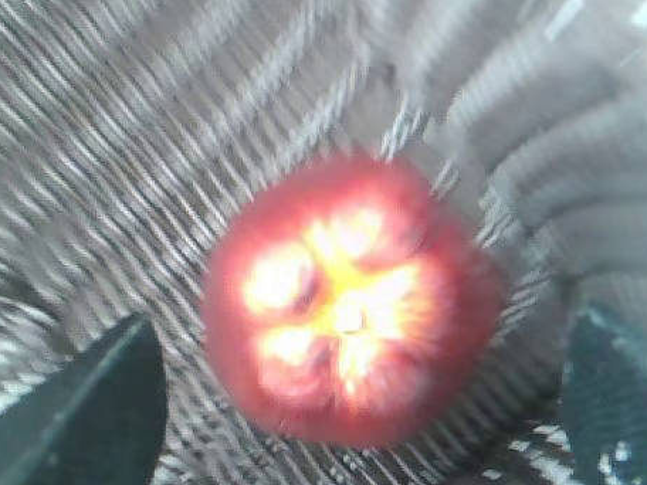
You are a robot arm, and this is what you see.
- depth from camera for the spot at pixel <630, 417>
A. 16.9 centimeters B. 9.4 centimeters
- B
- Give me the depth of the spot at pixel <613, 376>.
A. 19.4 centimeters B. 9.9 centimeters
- B
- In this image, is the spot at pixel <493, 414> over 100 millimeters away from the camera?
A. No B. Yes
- B
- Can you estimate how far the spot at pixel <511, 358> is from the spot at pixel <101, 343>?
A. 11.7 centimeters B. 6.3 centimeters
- A
